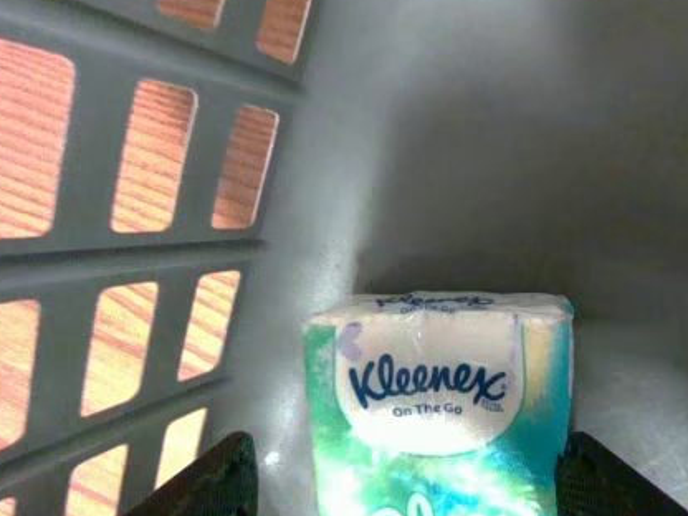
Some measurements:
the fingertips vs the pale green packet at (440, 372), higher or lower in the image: Lower.
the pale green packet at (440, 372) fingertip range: 1.9 cm.
